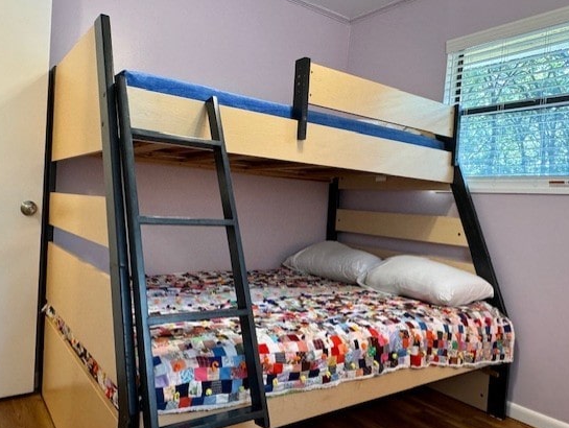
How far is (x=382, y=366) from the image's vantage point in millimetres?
1717

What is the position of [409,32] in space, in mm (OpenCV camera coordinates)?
(832, -1205, 3007)

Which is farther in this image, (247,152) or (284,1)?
(284,1)

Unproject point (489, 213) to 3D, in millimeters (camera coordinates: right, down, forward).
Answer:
(1120, -2, 2482)

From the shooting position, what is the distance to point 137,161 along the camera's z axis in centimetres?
248

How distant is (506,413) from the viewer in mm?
2367

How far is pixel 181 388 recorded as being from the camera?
1197 millimetres

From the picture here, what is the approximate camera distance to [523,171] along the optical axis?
2384mm

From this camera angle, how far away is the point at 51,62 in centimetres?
227

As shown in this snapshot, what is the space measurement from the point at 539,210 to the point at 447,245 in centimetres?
55

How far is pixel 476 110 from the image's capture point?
8.59 feet

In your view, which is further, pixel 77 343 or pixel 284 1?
pixel 284 1

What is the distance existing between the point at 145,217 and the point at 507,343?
1.94 meters

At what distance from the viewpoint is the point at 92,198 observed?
4.64 feet

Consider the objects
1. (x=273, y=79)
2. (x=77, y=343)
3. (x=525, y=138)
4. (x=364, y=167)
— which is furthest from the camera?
(x=273, y=79)

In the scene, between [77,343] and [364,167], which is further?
[364,167]

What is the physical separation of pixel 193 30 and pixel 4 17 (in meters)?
1.01

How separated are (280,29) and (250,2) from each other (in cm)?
28

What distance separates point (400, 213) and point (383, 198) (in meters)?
0.20

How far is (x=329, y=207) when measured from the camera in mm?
3364

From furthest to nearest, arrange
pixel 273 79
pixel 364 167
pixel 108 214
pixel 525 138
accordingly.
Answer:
pixel 273 79 → pixel 525 138 → pixel 364 167 → pixel 108 214

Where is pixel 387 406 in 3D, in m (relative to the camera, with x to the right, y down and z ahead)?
(0.55, 1.03, 2.39)

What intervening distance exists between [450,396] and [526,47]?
196 centimetres
